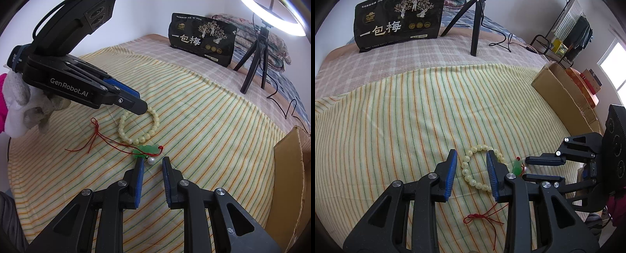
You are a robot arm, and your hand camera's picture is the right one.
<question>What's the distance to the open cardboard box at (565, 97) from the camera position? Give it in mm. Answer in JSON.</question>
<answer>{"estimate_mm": 195}</answer>
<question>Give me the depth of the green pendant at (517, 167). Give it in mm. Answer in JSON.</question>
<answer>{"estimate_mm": 140}</answer>
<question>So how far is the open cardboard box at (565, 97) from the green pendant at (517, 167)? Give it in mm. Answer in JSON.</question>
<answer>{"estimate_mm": 192}</answer>
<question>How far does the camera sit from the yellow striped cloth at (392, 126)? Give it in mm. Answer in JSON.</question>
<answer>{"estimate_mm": 121}</answer>
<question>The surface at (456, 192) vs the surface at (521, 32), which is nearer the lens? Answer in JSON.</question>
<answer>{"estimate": "surface at (456, 192)"}</answer>
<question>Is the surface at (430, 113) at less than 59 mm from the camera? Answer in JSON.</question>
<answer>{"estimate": false}</answer>
